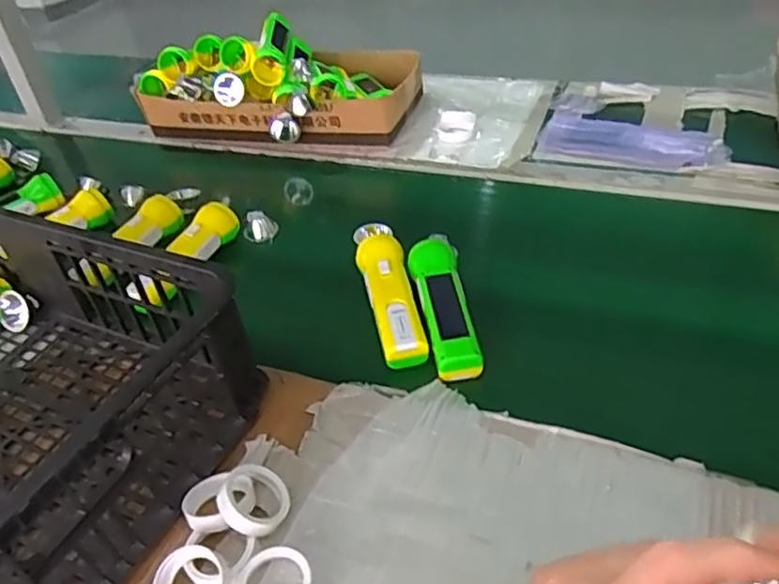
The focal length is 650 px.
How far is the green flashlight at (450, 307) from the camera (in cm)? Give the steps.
Endpoints: (428, 236), (464, 380)
Physical size ≈ 14.7 cm
Apparent size = √((464 − 428)² + (380 − 236)²) = 148 px
Distance = focal length × physical size / apparent size = 650 × 14.7 / 148 = 64.6 cm
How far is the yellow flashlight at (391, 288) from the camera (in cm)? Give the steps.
Endpoints: (370, 223), (409, 368)
Physical size ≈ 15.3 cm
Apparent size = √((409 − 370)² + (368 − 223)²) = 150 px
Distance = focal length × physical size / apparent size = 650 × 15.3 / 150 = 66.3 cm
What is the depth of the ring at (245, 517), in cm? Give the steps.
Endpoints: (216, 500), (290, 500)
Physical size ≈ 5.5 cm
Apparent size = 290 − 216 = 74 px
Distance = focal length × physical size / apparent size = 650 × 5.5 / 74 = 48.3 cm
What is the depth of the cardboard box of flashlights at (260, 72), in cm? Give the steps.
Endpoints: (137, 73), (422, 91)
Physical size ≈ 41.0 cm
Apparent size = √((422 − 137)² + (91 − 73)²) = 286 px
Distance = focal length × physical size / apparent size = 650 × 41.0 / 286 = 93.2 cm
